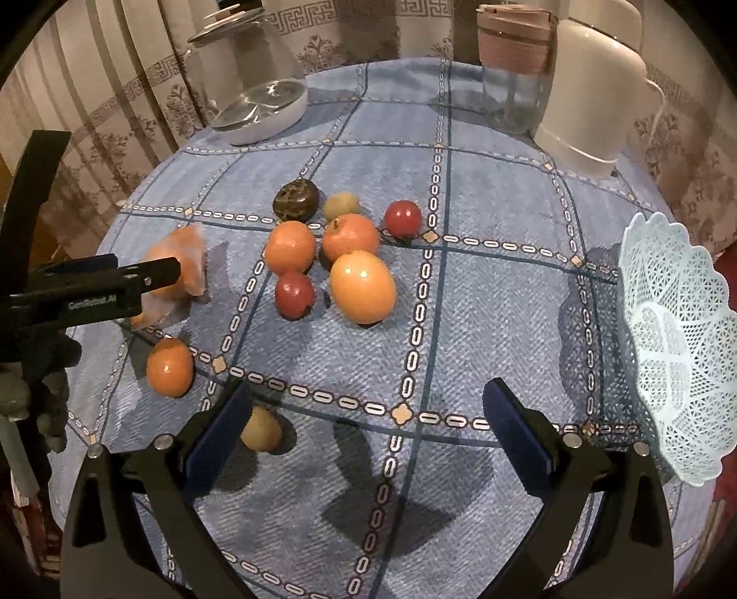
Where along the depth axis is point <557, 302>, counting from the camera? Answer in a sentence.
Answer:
The distance from the camera to point <557, 302> is 17.0 cm.
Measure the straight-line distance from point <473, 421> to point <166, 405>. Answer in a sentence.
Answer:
The distance from point <473, 421> to point <166, 405> is 21.5 cm.
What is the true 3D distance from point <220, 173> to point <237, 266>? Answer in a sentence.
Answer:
The distance of point <220, 173> from point <237, 266> is about 16.0 cm.
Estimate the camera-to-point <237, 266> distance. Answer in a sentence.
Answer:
From the viewpoint of this photo, point <237, 266> is 21.8 cm away.
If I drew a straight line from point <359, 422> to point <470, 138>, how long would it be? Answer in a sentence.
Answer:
Measured point to point, point <359, 422> and point <470, 138> are 30.7 cm apart.
